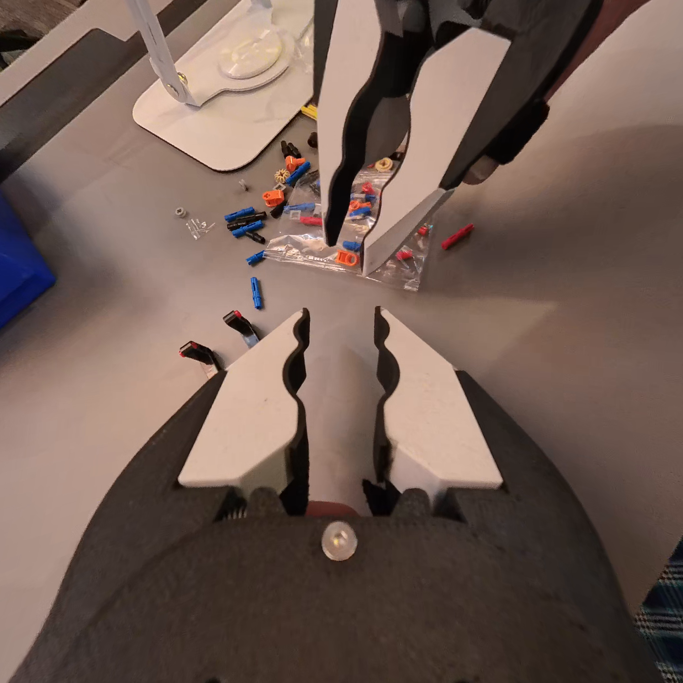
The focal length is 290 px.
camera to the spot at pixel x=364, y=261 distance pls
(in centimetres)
Maybe 15.2 centimetres.
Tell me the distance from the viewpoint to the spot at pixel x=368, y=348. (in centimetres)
Roughly 18.1 centimetres.
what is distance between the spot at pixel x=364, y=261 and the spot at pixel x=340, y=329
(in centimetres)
About 5.1 centimetres.
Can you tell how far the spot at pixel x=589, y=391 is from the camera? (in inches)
That's 6.0 inches.
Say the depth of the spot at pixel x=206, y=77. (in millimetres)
Around 275 millimetres.
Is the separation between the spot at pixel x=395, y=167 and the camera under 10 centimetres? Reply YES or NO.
NO
